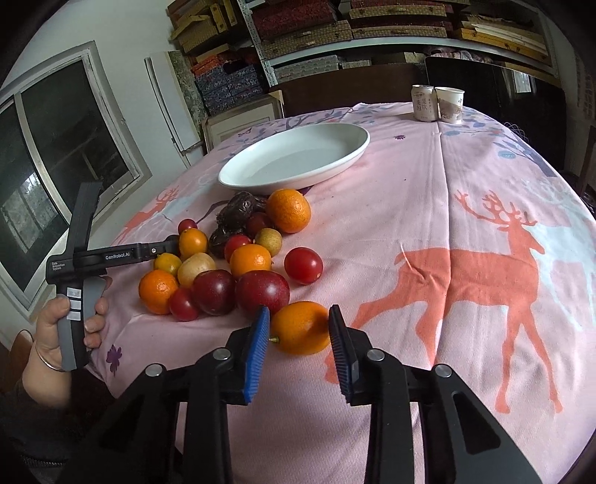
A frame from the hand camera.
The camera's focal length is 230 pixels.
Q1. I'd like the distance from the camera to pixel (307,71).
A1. 1.045 m

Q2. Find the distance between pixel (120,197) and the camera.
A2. 1.035 m

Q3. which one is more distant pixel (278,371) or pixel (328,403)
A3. pixel (278,371)

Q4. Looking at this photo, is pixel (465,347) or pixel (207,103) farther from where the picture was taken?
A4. pixel (207,103)

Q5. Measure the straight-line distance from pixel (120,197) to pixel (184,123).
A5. 0.697 m

